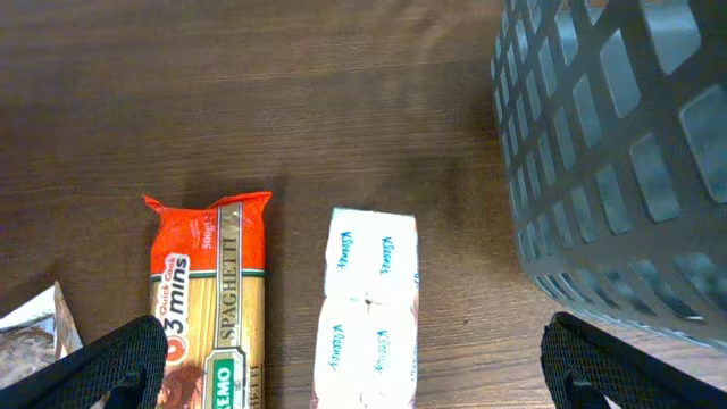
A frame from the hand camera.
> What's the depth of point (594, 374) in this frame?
6.7 cm
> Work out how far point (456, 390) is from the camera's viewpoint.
26.1 cm
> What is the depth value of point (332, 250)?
21.9 cm
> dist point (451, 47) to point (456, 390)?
29.1 cm
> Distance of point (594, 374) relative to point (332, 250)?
16.4 cm
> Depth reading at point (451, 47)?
34.2 cm
